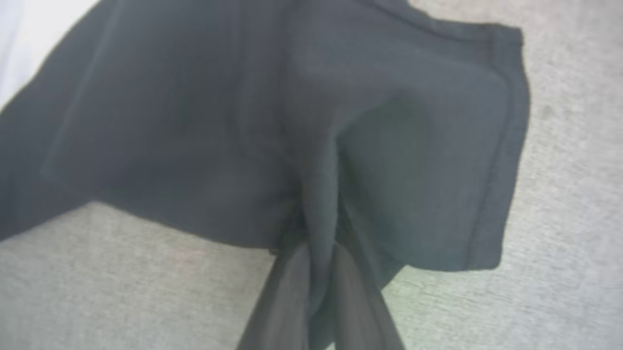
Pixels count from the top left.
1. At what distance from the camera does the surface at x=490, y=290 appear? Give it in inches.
4.4
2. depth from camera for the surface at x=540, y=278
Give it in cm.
11.3
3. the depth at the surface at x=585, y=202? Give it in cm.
11.3
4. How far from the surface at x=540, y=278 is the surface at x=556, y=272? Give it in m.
0.009
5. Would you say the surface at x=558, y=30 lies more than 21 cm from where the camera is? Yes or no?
No
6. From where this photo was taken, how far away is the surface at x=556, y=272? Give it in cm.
11.4
